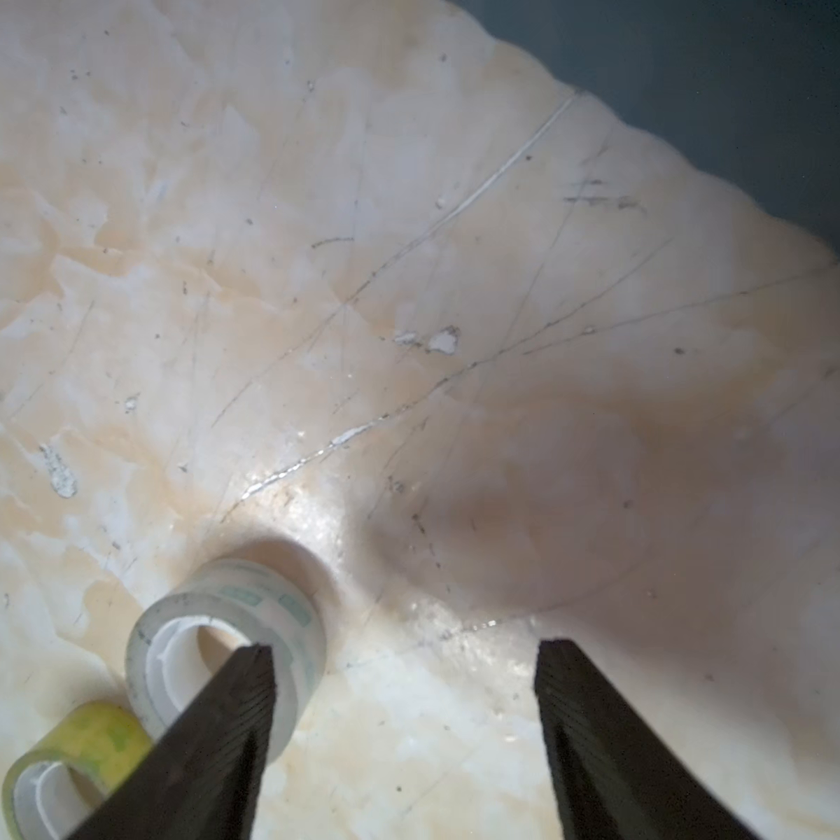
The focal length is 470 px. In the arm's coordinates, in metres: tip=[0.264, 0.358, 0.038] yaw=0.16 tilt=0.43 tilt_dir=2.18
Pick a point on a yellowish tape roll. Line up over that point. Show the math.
Yellowish tape roll: at (94, 736)
Where the gripper would land: (418, 617)
Error right in the image ~ -0.094 m
Error up in the image ~ -0.040 m
Image right, in the arm's axes = (cos(yaw), sin(yaw)) = (cos(0.16), sin(0.16)) = (0.987, 0.159)
Image up, in the arm's axes = (-sin(yaw), cos(yaw)) = (-0.159, 0.987)
Move = error right * image right + error up * image up = -0.094 * (0.987, 0.159) + (-0.040) * (-0.159, 0.987) = (-0.086, -0.054) m
Target = tip + move = (0.264, 0.358) + (-0.086, -0.054) = (0.178, 0.304) m
Distance to move = sqrt((-0.086)**2 + (-0.054)**2) = 0.102 m
Lined up to begin with (within 0.02 m)? 0.102 >= 0.02, so no
